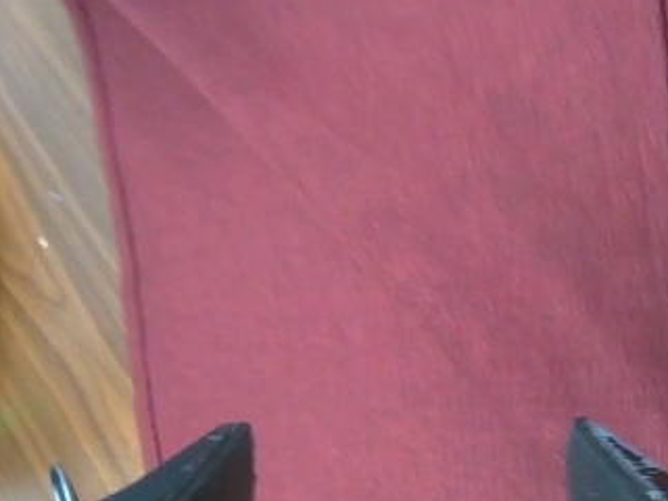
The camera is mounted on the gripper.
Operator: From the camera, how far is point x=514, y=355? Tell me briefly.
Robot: The distance between the lens and point x=514, y=355 is 0.222 m.
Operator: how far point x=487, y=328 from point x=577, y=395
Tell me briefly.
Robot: Point x=487, y=328 and point x=577, y=395 sit about 0.032 m from each other.
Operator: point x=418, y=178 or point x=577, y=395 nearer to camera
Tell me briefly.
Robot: Between point x=418, y=178 and point x=577, y=395, the one more in the foreground is point x=577, y=395.
